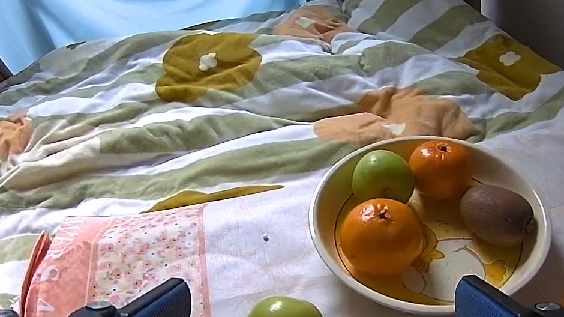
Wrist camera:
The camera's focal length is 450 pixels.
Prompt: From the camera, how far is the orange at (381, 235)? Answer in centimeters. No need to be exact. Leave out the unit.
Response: 32

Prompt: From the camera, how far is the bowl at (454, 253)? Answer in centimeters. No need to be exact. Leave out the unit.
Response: 35

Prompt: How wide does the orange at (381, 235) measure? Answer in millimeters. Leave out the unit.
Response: 63

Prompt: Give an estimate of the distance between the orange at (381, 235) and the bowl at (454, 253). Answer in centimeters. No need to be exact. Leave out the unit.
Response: 8

